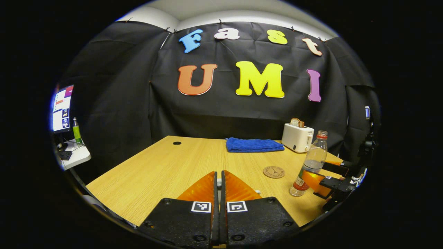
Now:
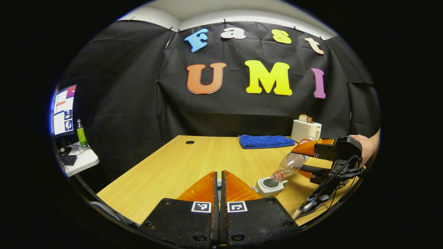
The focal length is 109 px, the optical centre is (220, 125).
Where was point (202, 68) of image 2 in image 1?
[193, 70]
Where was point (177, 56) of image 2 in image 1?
[171, 57]
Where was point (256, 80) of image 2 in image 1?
[247, 81]
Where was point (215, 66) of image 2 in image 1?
[206, 68]
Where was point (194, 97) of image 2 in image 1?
[184, 98]
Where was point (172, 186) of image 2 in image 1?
[150, 185]
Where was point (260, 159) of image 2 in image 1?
[242, 164]
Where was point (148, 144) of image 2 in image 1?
[139, 144]
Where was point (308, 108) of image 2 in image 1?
[301, 112]
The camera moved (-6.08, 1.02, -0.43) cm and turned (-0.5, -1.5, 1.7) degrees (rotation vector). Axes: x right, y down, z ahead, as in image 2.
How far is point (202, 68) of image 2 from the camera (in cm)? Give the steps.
In image 1: (193, 70)
Lens distortion: too large to triangulate
Depth ≈ 73.4 cm
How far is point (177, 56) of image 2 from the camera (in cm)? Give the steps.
In image 1: (171, 57)
Lens distortion: too large to triangulate
Depth ≈ 70.8 cm
